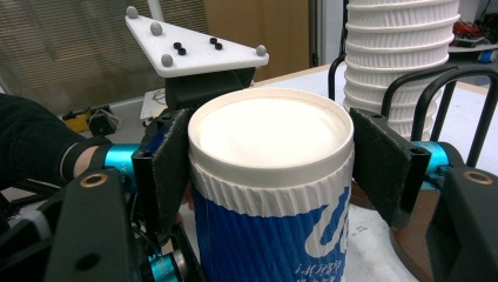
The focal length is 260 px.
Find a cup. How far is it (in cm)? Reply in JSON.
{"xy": [270, 194], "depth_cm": 7.4}
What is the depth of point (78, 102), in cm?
215.5
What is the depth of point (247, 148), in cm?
8.5
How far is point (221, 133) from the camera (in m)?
0.092
